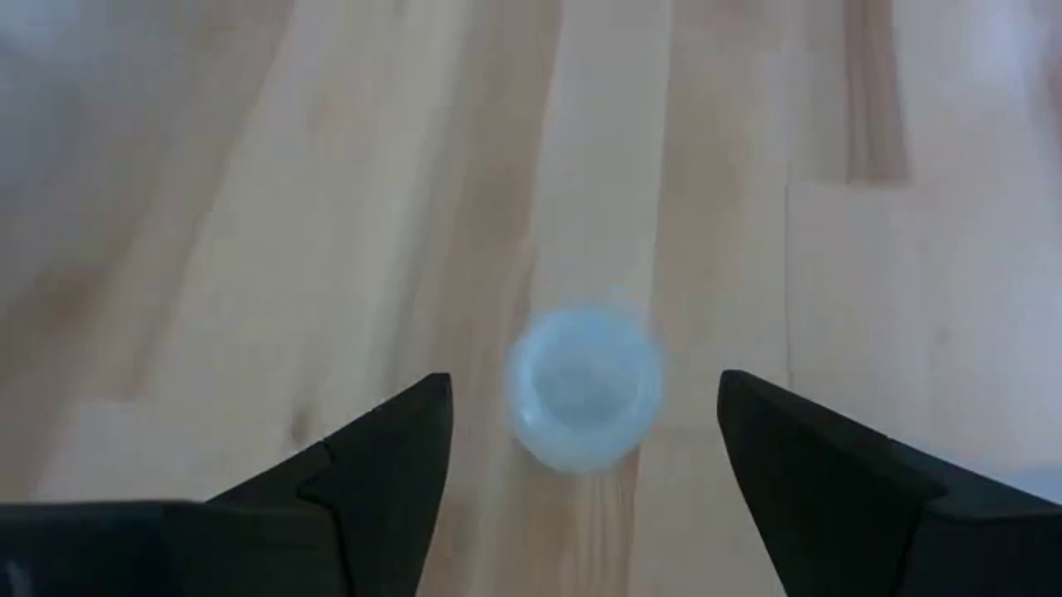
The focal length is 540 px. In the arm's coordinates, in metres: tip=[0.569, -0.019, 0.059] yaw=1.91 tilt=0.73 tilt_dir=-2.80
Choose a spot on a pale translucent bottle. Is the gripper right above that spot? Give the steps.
Pale translucent bottle: at (579, 387)
Going straight down, the gripper lands at: (572, 436)
Error right in the image ≈ 0.002 m
Error up in the image ≈ 0.015 m
Image right, in the arm's axes = (cos(yaw), sin(yaw)) = (cos(1.91), sin(1.91)) = (-0.333, 0.943)
Image up, in the arm's axes = (-sin(yaw), cos(yaw)) = (-0.943, -0.333)
Move = error right × image right + error up × image up = 0.002 × (-0.333, 0.943) + 0.015 × (-0.943, -0.333) = (-0.015, -0.003) m
New position = tip + move = (0.569, -0.019) + (-0.015, -0.003) = (0.554, -0.022) m
Distance to move = √((-0.015)² + (-0.003)²) = 0.015 m
Lined up (within 0.02 m)? 0.015 < 0.02, so yes
